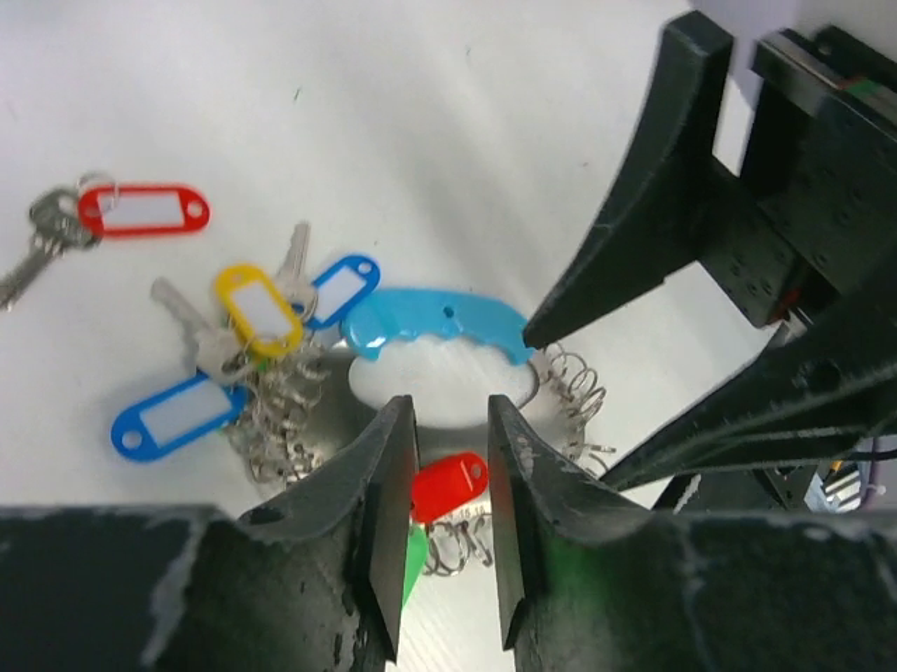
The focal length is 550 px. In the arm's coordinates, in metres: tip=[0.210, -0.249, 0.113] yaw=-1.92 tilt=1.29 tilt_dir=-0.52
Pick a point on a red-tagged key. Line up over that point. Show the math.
Red-tagged key: at (456, 479)
Going straight down, the gripper lands at: (322, 454)
Offset right in the picture ≈ 0.061 m
Offset up in the picture ≈ -0.009 m
Picture right, in the arm's axes = (cos(yaw), sin(yaw)) = (cos(-1.92), sin(-1.92)) = (-0.342, -0.940)
Picture up, in the arm's axes = (-sin(yaw), cos(yaw)) = (0.940, -0.342)
Move = offset right × picture right + offset up × picture up = 0.061 × (-0.342, -0.940) + (-0.009) × (0.940, -0.342) = (-0.029, -0.054) m
New position = tip + move = (0.210, -0.249) + (-0.029, -0.054) = (0.181, -0.303) m
Length of the move = √((-0.029)² + (-0.054)²) = 0.061 m
Lined up before the move (within 0.02 m)? 0.061 ≥ 0.02, so no
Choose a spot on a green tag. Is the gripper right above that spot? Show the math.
Green tag: at (422, 549)
Going straight down, the gripper lands at: (322, 454)
Offset right in the picture ≈ 0.040 m
Offset up in the picture ≈ -0.039 m
Picture right, in the arm's axes = (cos(yaw), sin(yaw)) = (cos(-1.92), sin(-1.92)) = (-0.342, -0.940)
Picture up, in the arm's axes = (-sin(yaw), cos(yaw)) = (0.940, -0.342)
Move = offset right × picture right + offset up × picture up = 0.040 × (-0.342, -0.940) + (-0.039) × (0.940, -0.342) = (-0.050, -0.024) m
New position = tip + move = (0.210, -0.249) + (-0.050, -0.024) = (0.160, -0.273) m
Length of the move = √((-0.050)² + (-0.024)²) = 0.055 m
Lined up (within 0.02 m)? 0.055 ≥ 0.02, so no
